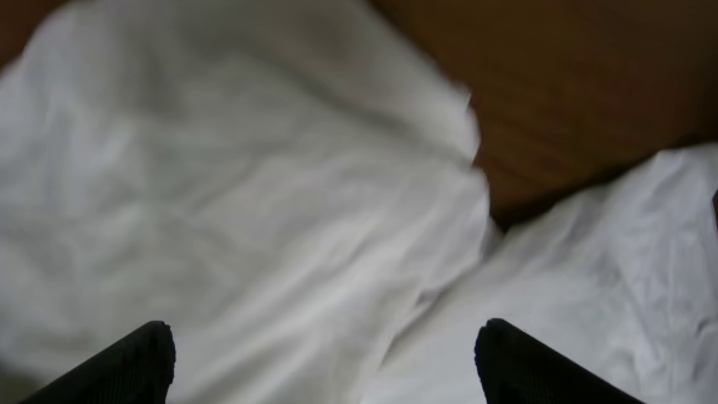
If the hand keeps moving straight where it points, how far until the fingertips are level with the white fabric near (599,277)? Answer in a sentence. The axial distance from the jaws to the white fabric near (599,277) is 15.6 cm.
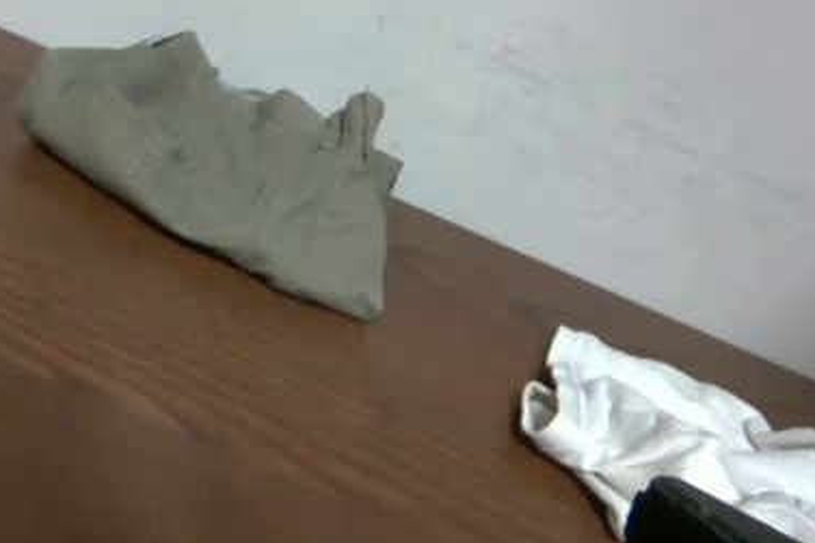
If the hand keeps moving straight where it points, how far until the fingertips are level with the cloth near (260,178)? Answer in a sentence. The axial distance from the jaws to the cloth near (260,178) is 37.0 cm.
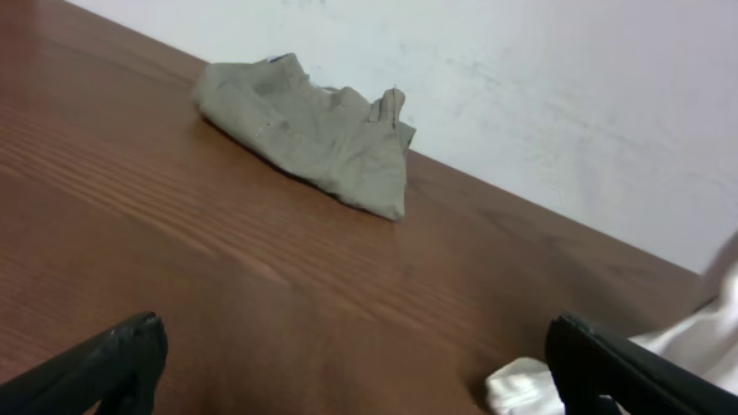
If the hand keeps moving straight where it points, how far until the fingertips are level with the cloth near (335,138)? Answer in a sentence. The axial distance from the jaws to the cloth near (335,138) is 37.0 cm.
